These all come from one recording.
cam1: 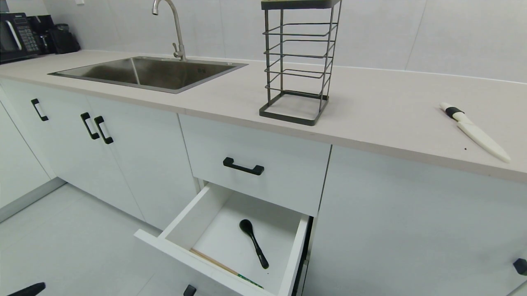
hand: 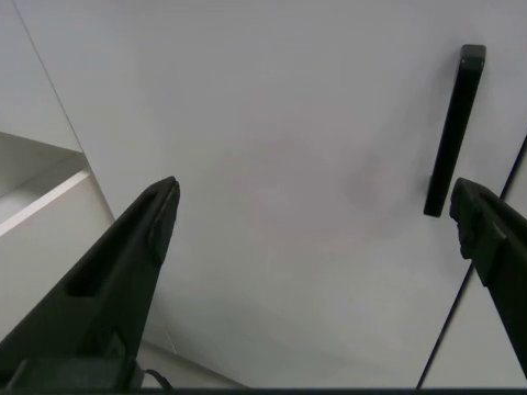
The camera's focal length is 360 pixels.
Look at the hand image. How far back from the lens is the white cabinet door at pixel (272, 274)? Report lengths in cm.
37.6 centimeters
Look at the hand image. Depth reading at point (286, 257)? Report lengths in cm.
35.0 centimeters
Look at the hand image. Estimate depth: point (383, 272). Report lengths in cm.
29.9 centimeters
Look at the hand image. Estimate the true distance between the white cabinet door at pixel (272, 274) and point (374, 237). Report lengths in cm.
13.1 centimeters
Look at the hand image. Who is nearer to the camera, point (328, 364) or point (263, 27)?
point (263, 27)
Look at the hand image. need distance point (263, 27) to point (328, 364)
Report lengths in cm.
38.2 centimeters
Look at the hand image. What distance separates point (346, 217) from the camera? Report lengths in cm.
28.5 centimeters
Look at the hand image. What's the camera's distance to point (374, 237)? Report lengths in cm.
28.4 centimeters
